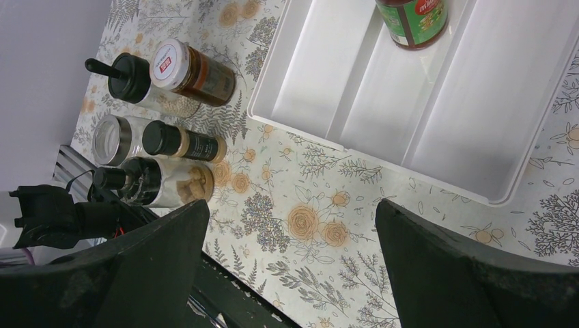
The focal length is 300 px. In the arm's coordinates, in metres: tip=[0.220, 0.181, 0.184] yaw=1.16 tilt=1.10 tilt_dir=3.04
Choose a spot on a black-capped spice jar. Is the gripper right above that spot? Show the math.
Black-capped spice jar: at (169, 140)
Spot straight below the gripper: (383, 205)
Error right in the image: about -0.214 m
Error up in the image: about 0.075 m
Image right, in the arm's axes = (cos(yaw), sin(yaw)) = (cos(1.16), sin(1.16)) = (0.399, 0.917)
Image up, in the arm's axes = (-sin(yaw), cos(yaw)) = (-0.917, 0.399)
Move = error right * image right + error up * image up = -0.214 * (0.399, 0.917) + 0.075 * (-0.917, 0.399) = (-0.154, -0.166) m
Target = tip + move = (0.220, 0.181) + (-0.154, -0.166) = (0.066, 0.015) m
Length of the move = sqrt((-0.154)^2 + (-0.166)^2) = 0.226 m
Lined up (within 0.02 m)? 0.226 >= 0.02, so no
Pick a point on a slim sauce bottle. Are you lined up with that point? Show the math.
Slim sauce bottle: at (415, 17)
Spot straight below the gripper: (383, 205)
Error right in the image: about 0.050 m
Error up in the image: about 0.150 m
Image right, in the arm's axes = (cos(yaw), sin(yaw)) = (cos(1.16), sin(1.16)) = (0.399, 0.917)
Image up, in the arm's axes = (-sin(yaw), cos(yaw)) = (-0.917, 0.399)
Move = error right * image right + error up * image up = 0.050 * (0.399, 0.917) + 0.150 * (-0.917, 0.399) = (-0.118, 0.106) m
Target = tip + move = (0.220, 0.181) + (-0.118, 0.106) = (0.102, 0.287) m
Length of the move = sqrt((-0.118)^2 + 0.106^2) = 0.159 m
Lined up (within 0.02 m)? 0.159 >= 0.02, so no
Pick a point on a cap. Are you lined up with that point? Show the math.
Cap: at (169, 66)
Spot straight below the gripper: (383, 205)
Error right in the image: about -0.217 m
Error up in the image: about 0.164 m
Image right, in the arm's axes = (cos(yaw), sin(yaw)) = (cos(1.16), sin(1.16)) = (0.399, 0.917)
Image up, in the arm's axes = (-sin(yaw), cos(yaw)) = (-0.917, 0.399)
Move = error right * image right + error up * image up = -0.217 * (0.399, 0.917) + 0.164 * (-0.917, 0.399) = (-0.237, -0.134) m
Target = tip + move = (0.220, 0.181) + (-0.237, -0.134) = (-0.017, 0.047) m
Length of the move = sqrt((-0.237)^2 + (-0.134)^2) = 0.272 m
Lined up (within 0.02 m)? 0.272 >= 0.02, so no
